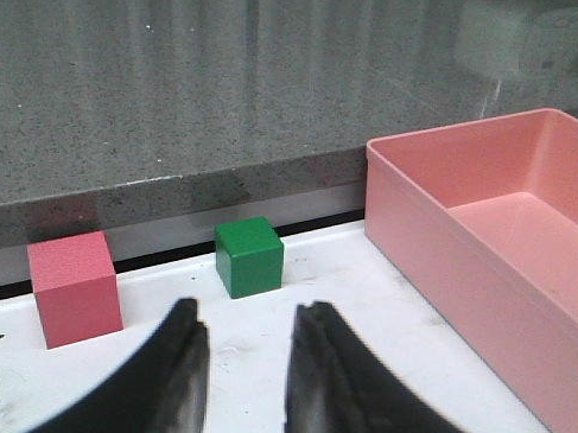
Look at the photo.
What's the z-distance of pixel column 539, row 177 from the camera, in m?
0.673
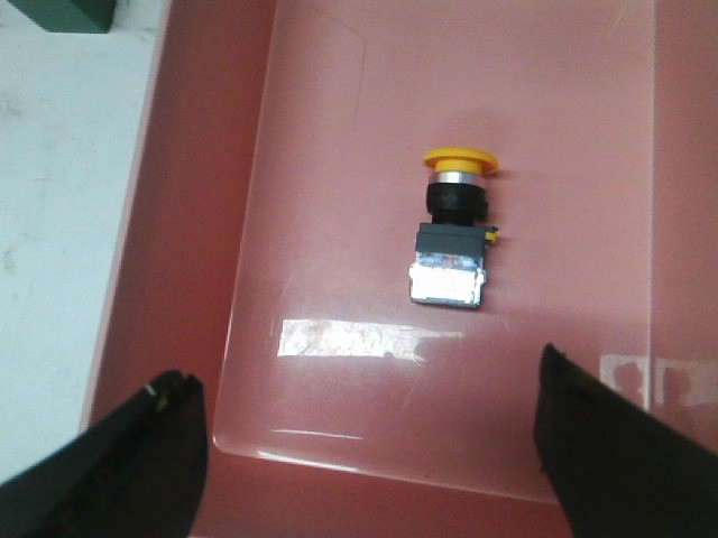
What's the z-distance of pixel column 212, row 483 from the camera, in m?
0.255
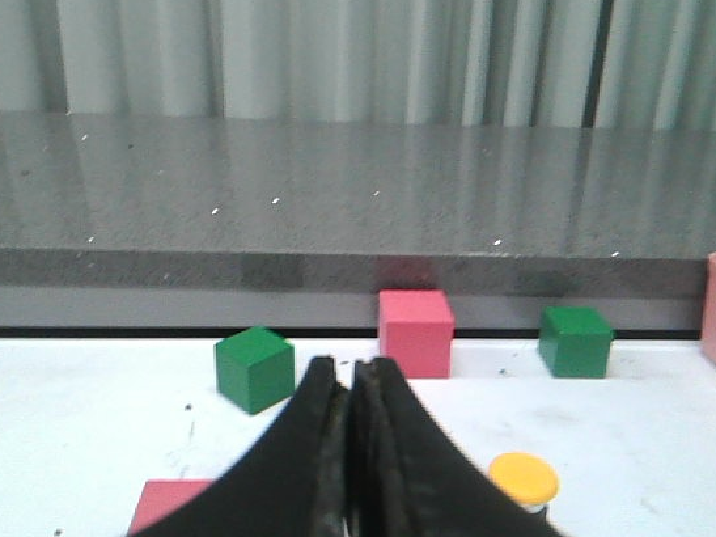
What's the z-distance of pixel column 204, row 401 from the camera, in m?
0.542
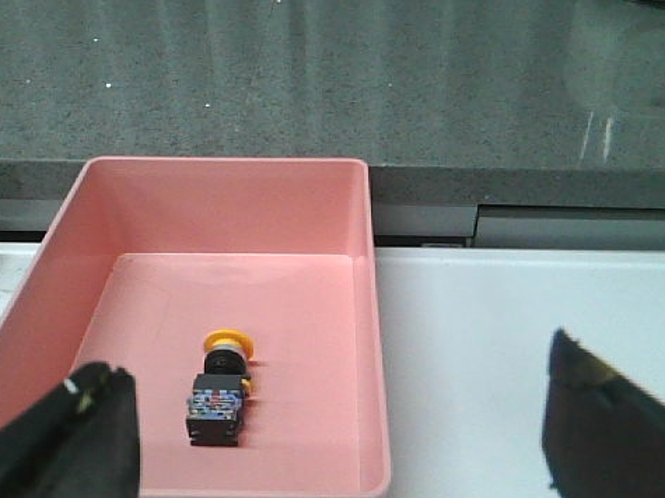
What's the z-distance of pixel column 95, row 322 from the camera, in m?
0.573
